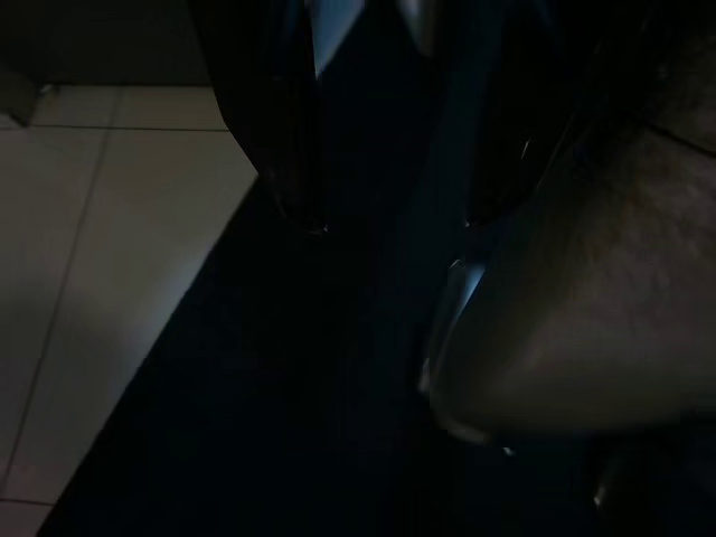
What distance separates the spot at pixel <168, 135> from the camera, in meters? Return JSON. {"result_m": 0.807}
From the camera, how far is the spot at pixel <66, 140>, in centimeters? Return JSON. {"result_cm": 83.0}
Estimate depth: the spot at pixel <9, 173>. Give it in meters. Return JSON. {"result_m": 0.817}
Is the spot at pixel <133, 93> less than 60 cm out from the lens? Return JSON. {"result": false}
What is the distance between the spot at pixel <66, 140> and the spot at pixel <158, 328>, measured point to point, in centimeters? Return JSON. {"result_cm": 44.5}
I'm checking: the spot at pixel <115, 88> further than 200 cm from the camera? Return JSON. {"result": false}
